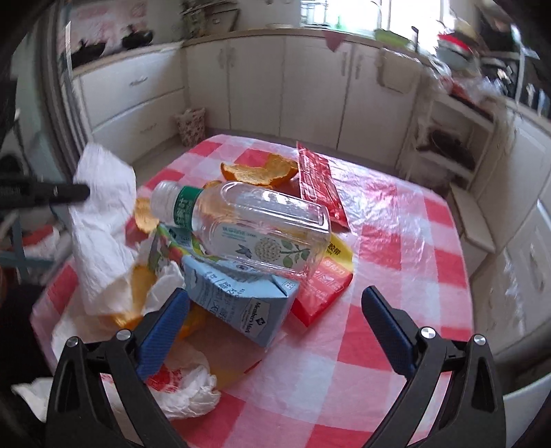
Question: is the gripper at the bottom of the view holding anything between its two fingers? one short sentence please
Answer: no, its two fingers are open with nothing gripped between them.

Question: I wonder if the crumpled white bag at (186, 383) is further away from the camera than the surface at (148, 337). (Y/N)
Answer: Y

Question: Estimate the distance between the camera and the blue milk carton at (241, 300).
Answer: 4.8 in

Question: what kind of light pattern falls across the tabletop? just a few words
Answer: dappled patches of sunlight and shadow

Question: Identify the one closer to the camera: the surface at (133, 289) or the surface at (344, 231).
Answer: The surface at (133, 289)

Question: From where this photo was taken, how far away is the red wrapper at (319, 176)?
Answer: 11.3 in

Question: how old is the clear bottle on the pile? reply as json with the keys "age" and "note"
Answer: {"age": null, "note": "can't tell the bottle's age from a photo"}

